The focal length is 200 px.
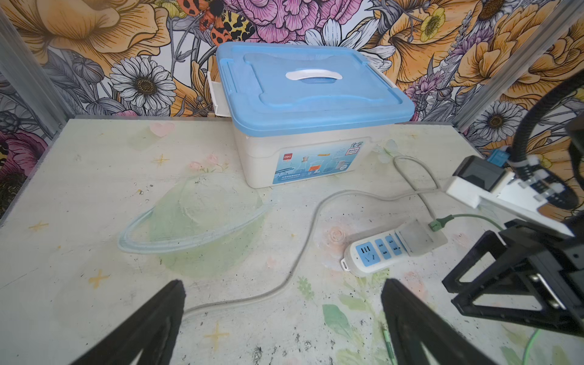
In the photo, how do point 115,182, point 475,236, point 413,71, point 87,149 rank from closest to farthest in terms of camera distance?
point 115,182 → point 87,149 → point 475,236 → point 413,71

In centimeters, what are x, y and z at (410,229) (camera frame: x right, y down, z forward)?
(21.7, 8.5, 35.5)

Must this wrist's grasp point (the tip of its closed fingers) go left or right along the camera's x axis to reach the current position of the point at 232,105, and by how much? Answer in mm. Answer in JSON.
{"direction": "left", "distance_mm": 75}

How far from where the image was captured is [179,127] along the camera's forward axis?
19.39 inches

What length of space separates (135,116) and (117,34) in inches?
7.13

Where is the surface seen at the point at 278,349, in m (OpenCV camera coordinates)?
(-0.009, 0.218, 0.275)

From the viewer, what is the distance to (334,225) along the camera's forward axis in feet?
1.33

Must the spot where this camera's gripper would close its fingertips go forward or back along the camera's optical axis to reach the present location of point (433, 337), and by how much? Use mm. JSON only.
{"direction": "back", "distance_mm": 30}

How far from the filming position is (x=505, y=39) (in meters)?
0.58

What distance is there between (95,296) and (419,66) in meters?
0.84

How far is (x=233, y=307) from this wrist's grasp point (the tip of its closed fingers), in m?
0.25

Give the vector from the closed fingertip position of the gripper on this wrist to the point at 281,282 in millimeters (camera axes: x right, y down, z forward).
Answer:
(-7, 108, 231)

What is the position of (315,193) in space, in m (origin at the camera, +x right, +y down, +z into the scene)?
(0.063, 0.034, 0.445)

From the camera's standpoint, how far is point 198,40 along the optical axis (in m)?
0.43

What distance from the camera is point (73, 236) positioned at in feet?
1.04

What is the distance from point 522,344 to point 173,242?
594 mm

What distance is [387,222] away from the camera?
0.43 meters

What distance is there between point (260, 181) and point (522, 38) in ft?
2.75

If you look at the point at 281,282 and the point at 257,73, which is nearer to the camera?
the point at 281,282

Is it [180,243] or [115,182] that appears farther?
[115,182]

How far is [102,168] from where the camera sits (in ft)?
1.30

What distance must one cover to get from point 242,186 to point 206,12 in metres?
0.33

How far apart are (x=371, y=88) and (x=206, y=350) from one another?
1.541 feet

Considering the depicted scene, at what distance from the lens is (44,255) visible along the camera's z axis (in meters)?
0.29

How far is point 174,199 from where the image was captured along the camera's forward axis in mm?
381

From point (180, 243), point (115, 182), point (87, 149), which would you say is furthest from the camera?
point (87, 149)

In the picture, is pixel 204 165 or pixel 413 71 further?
pixel 413 71
